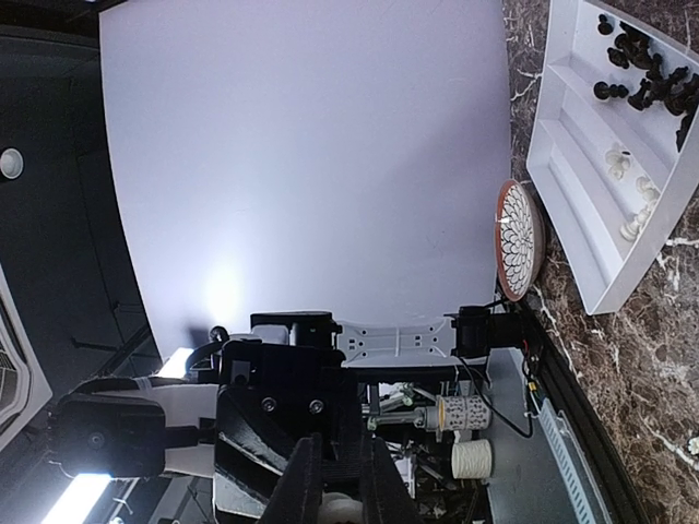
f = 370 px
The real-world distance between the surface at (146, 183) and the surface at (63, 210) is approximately 95.6 inches.
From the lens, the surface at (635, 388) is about 10.7 inches away.
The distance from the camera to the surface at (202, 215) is 32.8 inches.
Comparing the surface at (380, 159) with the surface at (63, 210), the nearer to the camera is the surface at (380, 159).
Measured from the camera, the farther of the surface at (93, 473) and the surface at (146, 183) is the surface at (146, 183).
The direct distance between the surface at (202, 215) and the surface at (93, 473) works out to 30.3 inches.
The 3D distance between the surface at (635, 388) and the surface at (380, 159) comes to 24.1 inches.
